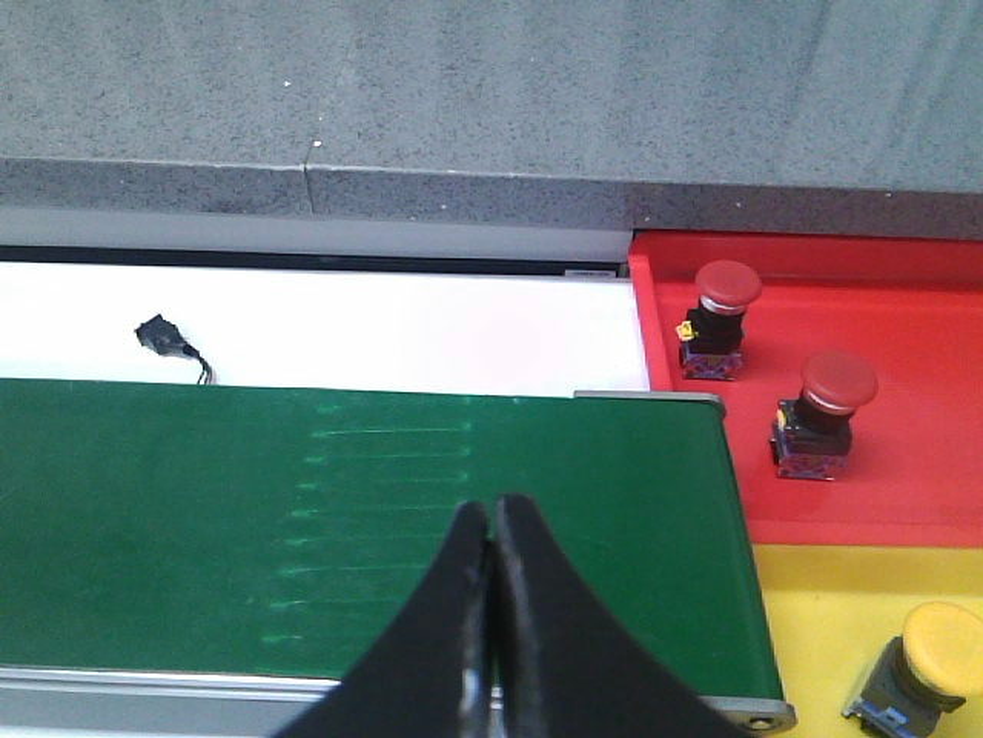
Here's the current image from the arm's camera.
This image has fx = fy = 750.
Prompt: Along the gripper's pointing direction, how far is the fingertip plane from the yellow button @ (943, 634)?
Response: 14.1 centimetres.

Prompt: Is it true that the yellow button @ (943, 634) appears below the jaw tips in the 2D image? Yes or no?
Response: Yes.

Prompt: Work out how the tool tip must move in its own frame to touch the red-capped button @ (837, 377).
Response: 18.1 centimetres to the right, 8.0 centimetres down, 26.4 centimetres forward.

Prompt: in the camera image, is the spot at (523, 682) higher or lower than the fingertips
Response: Lower.

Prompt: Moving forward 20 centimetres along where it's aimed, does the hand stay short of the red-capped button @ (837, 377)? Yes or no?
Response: Yes.

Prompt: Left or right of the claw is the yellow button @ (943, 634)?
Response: Right.

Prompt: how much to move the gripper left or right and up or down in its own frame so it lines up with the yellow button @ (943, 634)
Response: 17.8 centimetres to the right, 13.9 centimetres down.

